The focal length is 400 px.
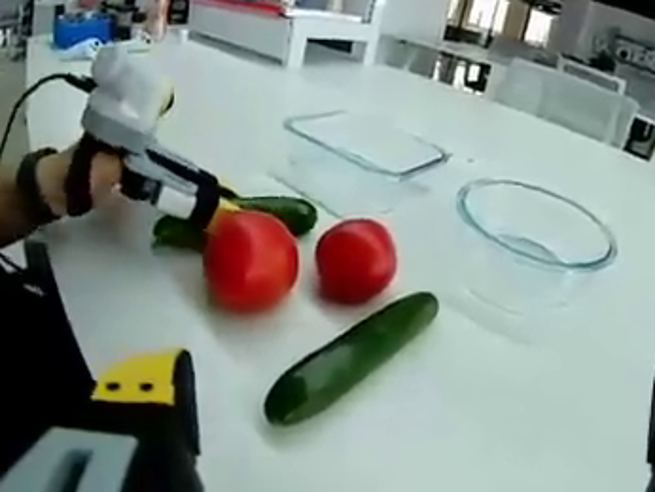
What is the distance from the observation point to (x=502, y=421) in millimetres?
234

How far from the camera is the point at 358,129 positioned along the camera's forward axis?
52.9 centimetres

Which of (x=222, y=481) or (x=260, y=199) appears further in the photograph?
(x=260, y=199)

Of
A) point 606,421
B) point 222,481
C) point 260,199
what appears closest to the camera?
point 222,481

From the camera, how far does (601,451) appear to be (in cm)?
20.2

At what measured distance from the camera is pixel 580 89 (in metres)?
0.936

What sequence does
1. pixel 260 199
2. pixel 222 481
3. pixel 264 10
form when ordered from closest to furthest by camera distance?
pixel 222 481 < pixel 260 199 < pixel 264 10

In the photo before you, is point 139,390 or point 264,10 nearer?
point 139,390

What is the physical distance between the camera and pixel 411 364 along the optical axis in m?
0.277

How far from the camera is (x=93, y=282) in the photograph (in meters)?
0.298

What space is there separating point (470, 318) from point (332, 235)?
0.134 m

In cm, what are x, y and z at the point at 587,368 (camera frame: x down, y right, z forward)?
(11.2, 20.3, 26.8)

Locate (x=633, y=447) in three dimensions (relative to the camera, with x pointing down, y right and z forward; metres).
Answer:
(0.162, 0.200, 0.198)

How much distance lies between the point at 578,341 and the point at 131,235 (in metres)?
0.419

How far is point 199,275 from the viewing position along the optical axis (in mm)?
329

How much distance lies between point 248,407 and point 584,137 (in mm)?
1099

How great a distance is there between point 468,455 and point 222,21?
1427 millimetres

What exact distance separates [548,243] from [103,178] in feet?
1.456

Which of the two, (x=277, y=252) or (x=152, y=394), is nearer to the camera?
(x=152, y=394)

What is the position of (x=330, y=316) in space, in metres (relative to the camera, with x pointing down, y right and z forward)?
(0.056, 0.001, 0.311)

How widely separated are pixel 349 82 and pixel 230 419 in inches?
37.29

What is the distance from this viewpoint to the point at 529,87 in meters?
1.052

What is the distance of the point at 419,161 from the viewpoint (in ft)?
1.608
